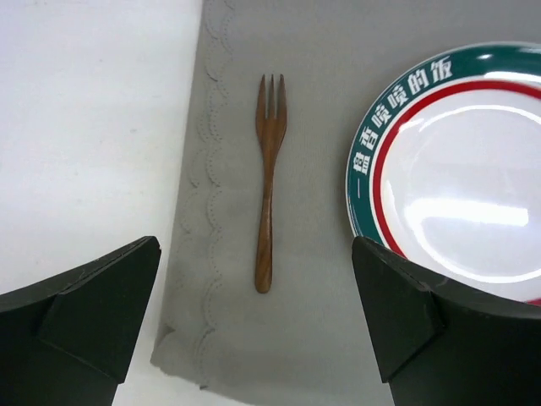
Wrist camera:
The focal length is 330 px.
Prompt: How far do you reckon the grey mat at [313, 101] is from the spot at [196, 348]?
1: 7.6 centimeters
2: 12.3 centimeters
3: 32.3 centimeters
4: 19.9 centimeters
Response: 4

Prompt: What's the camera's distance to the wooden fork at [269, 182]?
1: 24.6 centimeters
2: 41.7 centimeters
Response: 1

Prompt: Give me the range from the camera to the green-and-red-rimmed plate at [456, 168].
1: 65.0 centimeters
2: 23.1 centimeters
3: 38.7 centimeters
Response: 2

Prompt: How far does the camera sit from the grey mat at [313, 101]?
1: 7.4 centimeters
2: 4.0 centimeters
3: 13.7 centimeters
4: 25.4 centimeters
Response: 4

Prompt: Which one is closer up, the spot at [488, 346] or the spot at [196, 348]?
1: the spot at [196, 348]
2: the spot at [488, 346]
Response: 2

